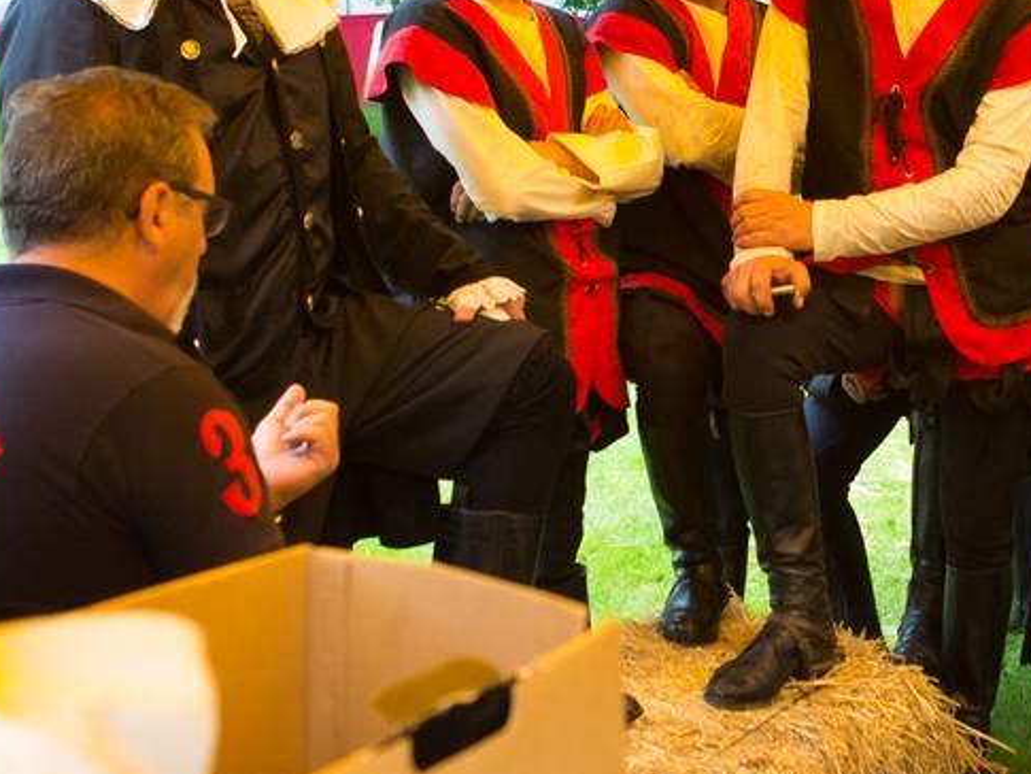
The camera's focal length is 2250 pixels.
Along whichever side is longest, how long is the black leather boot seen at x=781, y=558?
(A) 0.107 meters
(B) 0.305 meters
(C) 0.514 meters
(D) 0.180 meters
C
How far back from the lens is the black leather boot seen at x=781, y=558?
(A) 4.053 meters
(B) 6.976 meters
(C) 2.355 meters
A
